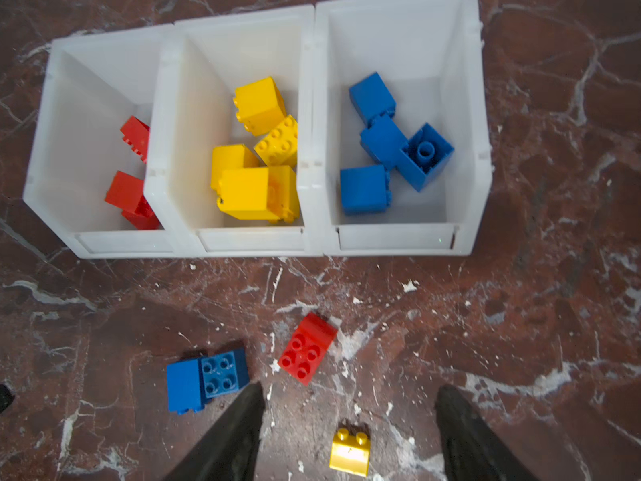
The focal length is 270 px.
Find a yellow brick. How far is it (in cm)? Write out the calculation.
Location: (351, 452)
Edge pixels: (331, 446), (369, 455)
Apparent span = √((369 − 331)² + (455 − 446)²) = 39 px
Physical span ≈ 3.2 cm
Depth = focal length × physical span / apparent span = 270 × 3.2 / 39 = 22.2 cm
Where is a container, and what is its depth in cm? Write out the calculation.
Location: (254, 243)
Edge pixels: (36, 130), (486, 126)
Apparent span = √((486 − 36)² + (130 − 126)²) = 450 px
Physical span ≈ 36.3 cm
Depth = focal length × physical span / apparent span = 270 × 36.3 / 450 = 21.8 cm
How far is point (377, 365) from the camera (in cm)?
24.2
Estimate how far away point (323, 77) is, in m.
0.20
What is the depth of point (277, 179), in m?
0.23
